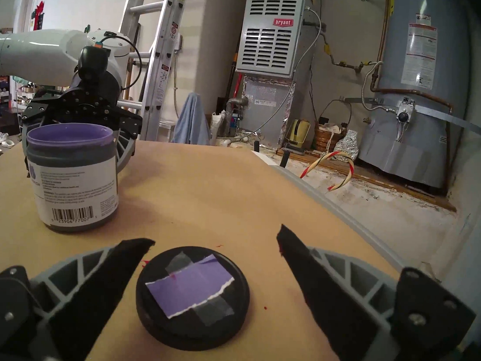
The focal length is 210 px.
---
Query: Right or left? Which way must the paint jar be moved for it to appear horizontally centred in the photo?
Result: right
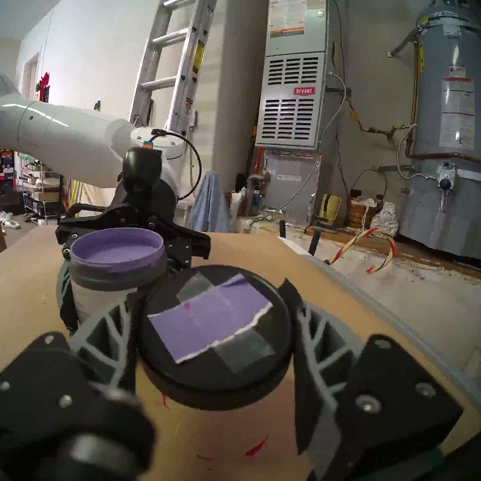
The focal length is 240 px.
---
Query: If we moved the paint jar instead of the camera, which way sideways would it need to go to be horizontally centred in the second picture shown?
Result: right
